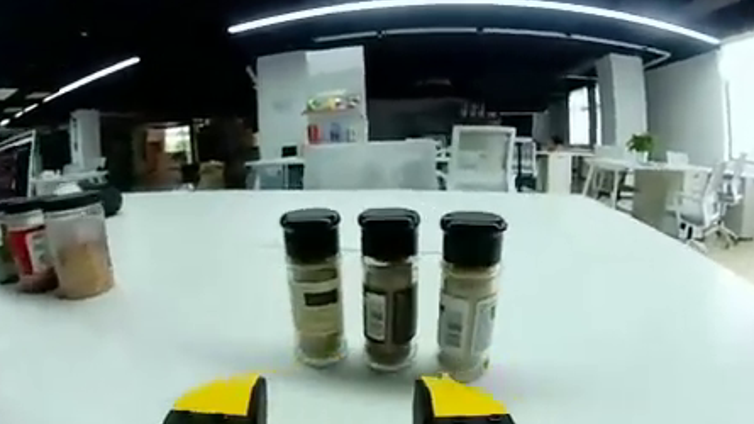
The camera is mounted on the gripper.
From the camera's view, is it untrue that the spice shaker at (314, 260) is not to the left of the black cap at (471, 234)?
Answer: yes
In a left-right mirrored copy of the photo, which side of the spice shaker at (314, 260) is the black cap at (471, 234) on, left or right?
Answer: left
